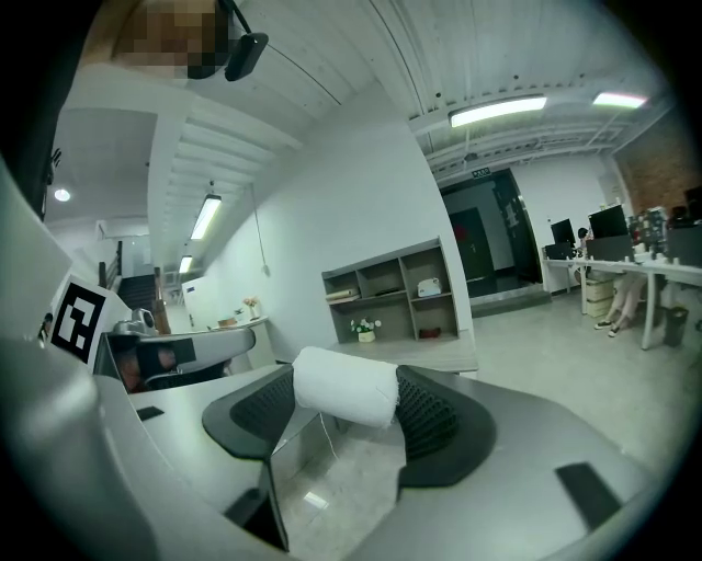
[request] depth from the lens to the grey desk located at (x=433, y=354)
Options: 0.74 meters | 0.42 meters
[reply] 0.74 meters
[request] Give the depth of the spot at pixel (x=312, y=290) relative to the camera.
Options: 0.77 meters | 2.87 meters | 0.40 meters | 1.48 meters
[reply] 1.48 meters
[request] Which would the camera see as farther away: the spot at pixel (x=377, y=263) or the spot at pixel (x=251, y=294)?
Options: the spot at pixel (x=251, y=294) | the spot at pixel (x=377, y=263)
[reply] the spot at pixel (x=251, y=294)
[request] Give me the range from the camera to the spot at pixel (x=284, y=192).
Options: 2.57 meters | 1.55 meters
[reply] 1.55 meters
